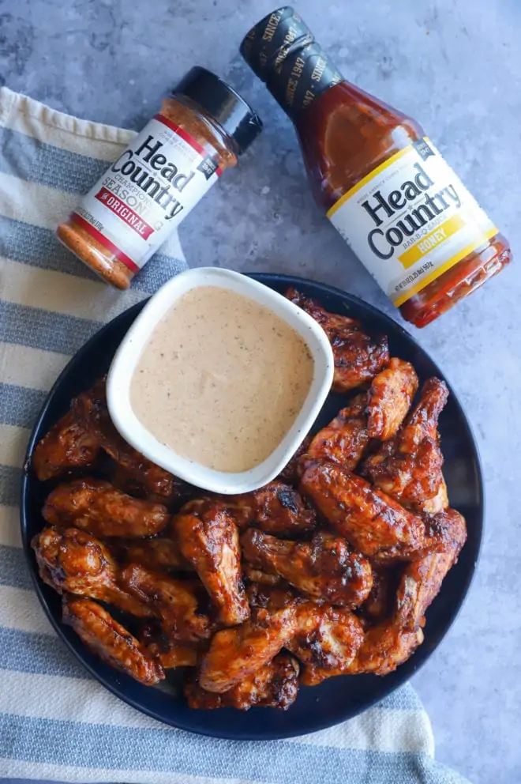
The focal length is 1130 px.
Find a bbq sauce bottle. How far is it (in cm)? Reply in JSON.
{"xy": [378, 177], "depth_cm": 67.3}
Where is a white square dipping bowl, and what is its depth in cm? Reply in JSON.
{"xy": [140, 341], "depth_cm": 64.7}
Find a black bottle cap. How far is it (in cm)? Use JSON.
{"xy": [289, 59], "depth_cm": 66.8}
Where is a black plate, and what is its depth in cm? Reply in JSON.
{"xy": [337, 688], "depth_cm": 71.7}
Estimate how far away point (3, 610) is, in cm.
71.7
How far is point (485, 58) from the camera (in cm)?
77.1
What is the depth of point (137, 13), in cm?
74.3
